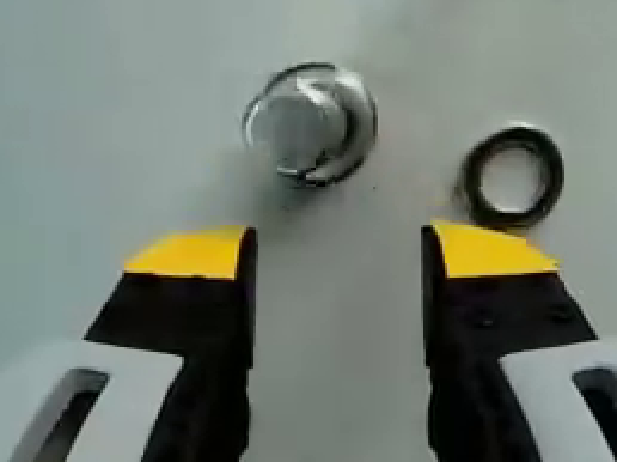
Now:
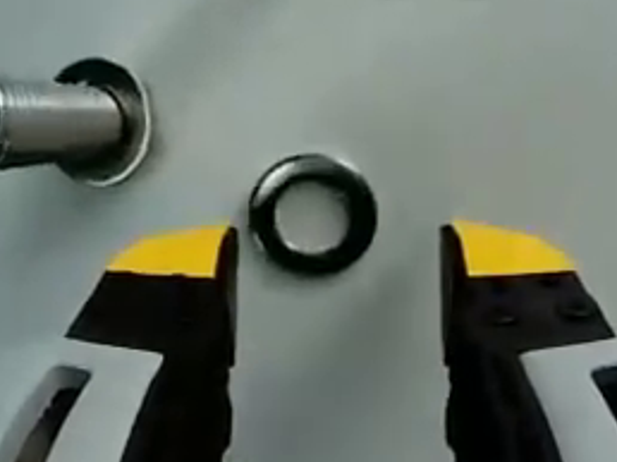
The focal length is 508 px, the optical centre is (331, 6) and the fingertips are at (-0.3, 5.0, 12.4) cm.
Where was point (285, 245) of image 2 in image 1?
[492, 207]
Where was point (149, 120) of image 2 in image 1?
[369, 113]
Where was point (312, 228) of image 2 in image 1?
[512, 192]
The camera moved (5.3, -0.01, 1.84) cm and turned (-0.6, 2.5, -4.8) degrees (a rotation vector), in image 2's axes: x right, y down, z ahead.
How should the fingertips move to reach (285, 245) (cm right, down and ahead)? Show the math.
Same point in image 1: (492, 207)
Lens distortion: too large to triangulate
Estimated depth ≈ 13.2 cm
Right of the camera ≈ -1.3 cm
Down from the camera ≈ 6.8 cm
From the fingertips = (right, down, depth) - fingertips = (-1.3, 6.8, 13.2) - (-0.3, 5.0, 12.4) = (-1.0, 1.8, 0.8) cm
Between the fingers? maybe
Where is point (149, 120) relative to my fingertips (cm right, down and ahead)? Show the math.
Same point in image 1: (369, 113)
Lens distortion: large, but it has little effect on this depth
With the camera's turn undone = (369, 113) rotated by (0.6, -2.5, 4.8) degrees = (338, 109)
Disparity in x = 338 - 149 = 189 px
Pixels from centre = 338 - 331 = 7 px
Depth = (focal length * move right - pixels from centre * move ahead) / disparity = (508 * 5.3 - 7 * 1.84) / 189 = (2692.4 - 12.88) / 189 = 2679.52 / 189 = 14.2 cm
Right of the camera ≈ -5.4 cm
Down from the camera ≈ 3.4 cm
From the fingertips = (right, down, depth) - fingertips = (-5.4, 3.4, 14.2) - (-0.3, 5.0, 12.4) = (-5.1, -1.6, 1.8) cm
Between the fingers? no
